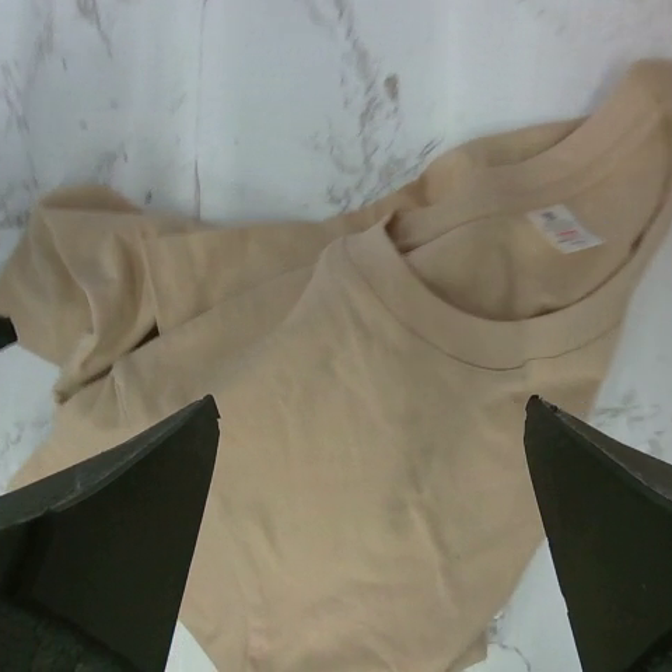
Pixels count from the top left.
Were the photo reflected across its vertical midline, where would the white tag @ 555,223 end up, left or right?
Answer: left
With x increasing rightward, is the step dx from the image centre to the white tag @ 555,223 positive?
Answer: yes
